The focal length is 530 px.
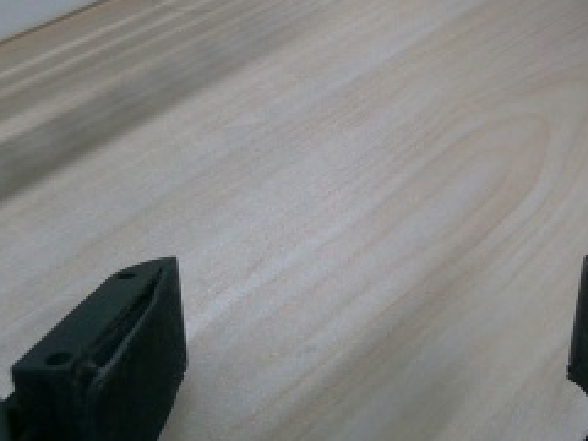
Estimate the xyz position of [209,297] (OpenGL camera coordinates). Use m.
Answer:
(-0.019, -0.017, -0.120)

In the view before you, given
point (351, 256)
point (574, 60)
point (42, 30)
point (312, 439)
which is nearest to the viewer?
point (312, 439)

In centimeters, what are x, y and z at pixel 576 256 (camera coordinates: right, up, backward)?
(7.8, -1.0, -14.0)

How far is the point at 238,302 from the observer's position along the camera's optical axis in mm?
121

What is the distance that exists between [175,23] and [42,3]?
0.113 ft

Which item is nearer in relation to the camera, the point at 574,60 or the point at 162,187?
the point at 162,187

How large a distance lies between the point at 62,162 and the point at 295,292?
6.4cm

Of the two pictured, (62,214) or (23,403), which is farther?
(62,214)

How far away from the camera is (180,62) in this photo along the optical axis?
155 millimetres

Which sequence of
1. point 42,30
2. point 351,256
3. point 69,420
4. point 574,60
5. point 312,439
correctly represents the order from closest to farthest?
point 69,420
point 312,439
point 351,256
point 42,30
point 574,60

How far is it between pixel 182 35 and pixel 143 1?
1.8 centimetres

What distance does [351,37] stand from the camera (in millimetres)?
171

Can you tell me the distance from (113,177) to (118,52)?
4.2 centimetres

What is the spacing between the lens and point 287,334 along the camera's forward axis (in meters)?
0.118

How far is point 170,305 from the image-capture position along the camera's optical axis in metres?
0.087

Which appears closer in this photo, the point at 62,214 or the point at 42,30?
the point at 62,214

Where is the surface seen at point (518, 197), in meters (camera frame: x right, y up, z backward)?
(0.064, 0.007, -0.148)

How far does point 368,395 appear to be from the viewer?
0.113m

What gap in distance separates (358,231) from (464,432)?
0.053 m

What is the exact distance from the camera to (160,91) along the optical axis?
149 millimetres

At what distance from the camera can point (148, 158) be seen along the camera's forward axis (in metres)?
0.137

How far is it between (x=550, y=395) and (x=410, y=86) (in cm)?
9.7

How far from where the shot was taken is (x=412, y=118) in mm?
157
